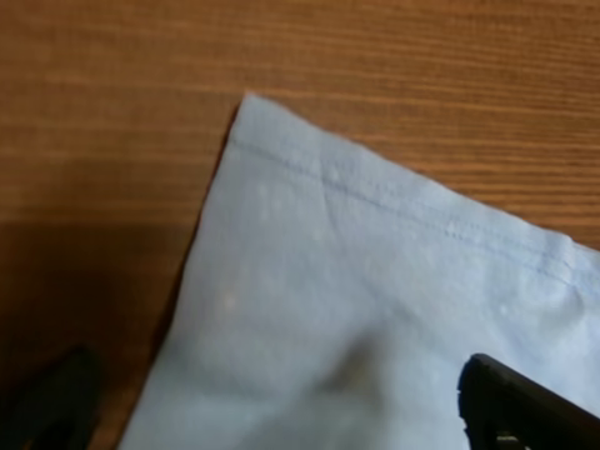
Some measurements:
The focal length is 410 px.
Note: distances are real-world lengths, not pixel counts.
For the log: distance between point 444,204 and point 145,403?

4.6 inches.

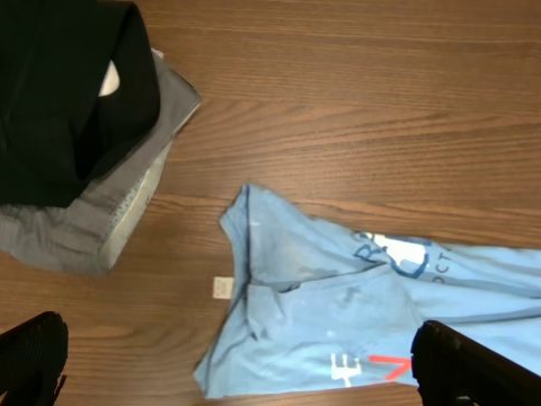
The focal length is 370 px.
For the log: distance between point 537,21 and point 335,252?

16.2 inches.

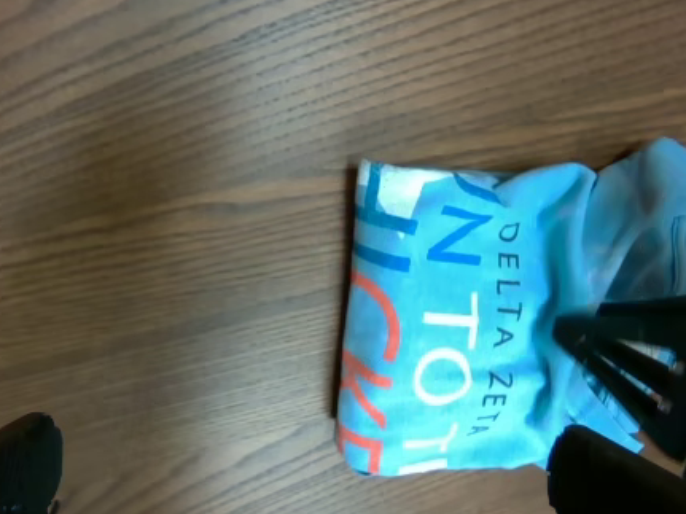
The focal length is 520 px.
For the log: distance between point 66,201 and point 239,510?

9.2 inches.

